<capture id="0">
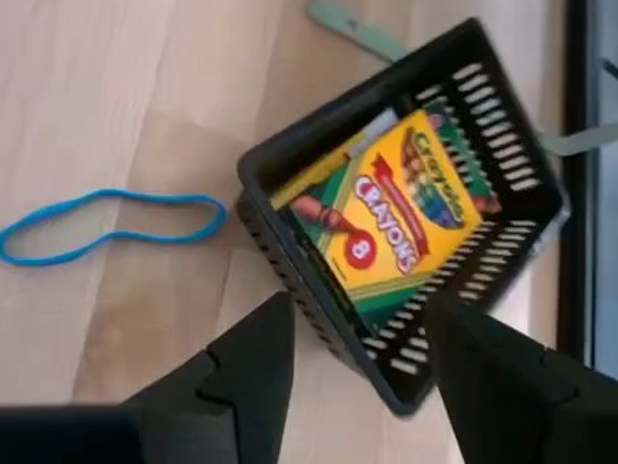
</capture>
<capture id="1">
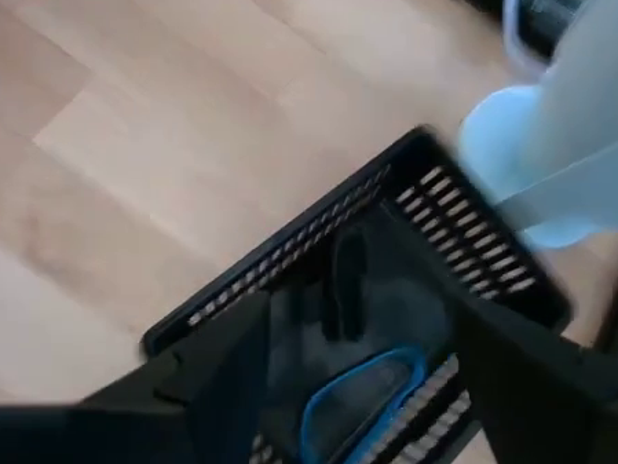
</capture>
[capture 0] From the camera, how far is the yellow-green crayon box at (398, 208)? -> around 0.212 m
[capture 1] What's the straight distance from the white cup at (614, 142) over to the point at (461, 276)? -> around 0.099 m
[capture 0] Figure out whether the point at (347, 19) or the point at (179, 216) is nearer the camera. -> the point at (179, 216)
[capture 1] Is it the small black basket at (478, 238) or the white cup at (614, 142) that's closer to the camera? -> the white cup
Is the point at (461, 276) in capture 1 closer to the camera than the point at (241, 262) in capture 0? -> no
